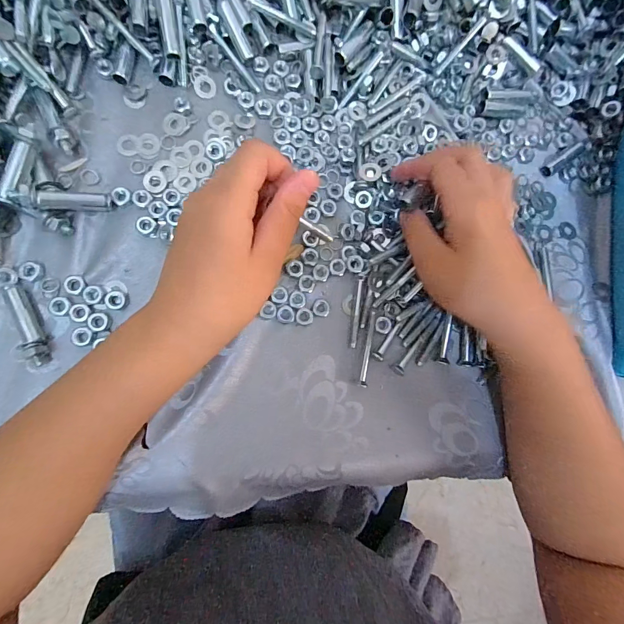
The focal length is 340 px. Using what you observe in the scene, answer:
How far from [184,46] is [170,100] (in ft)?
0.127

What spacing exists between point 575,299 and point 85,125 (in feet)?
1.329

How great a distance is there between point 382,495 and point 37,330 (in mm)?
392

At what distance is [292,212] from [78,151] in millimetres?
174

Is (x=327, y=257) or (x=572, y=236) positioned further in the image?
(x=572, y=236)

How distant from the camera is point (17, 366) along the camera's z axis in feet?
0.736

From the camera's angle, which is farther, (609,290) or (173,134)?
(609,290)

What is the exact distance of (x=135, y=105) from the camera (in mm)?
259

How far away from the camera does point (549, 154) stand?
1.019 ft

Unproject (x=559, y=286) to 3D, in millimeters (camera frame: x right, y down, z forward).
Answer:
(204, -21, 290)

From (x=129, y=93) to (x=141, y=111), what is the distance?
0.015 meters

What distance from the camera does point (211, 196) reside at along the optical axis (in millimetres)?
179

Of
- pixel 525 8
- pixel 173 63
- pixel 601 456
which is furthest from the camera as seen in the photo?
pixel 525 8

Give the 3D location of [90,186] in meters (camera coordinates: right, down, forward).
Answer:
(-0.158, -0.089, 0.244)

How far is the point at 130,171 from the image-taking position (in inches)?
9.92

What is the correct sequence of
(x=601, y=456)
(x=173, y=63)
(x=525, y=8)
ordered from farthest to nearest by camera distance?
(x=525, y=8) > (x=173, y=63) > (x=601, y=456)

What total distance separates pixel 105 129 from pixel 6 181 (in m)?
0.076

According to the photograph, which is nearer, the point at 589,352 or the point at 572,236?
the point at 589,352

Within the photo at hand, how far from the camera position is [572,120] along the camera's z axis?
314 millimetres

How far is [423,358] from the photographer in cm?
27.0

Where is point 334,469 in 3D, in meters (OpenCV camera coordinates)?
(0.016, 0.117, 0.255)

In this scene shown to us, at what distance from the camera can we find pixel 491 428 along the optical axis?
0.906 ft

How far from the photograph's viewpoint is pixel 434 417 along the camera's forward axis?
269mm
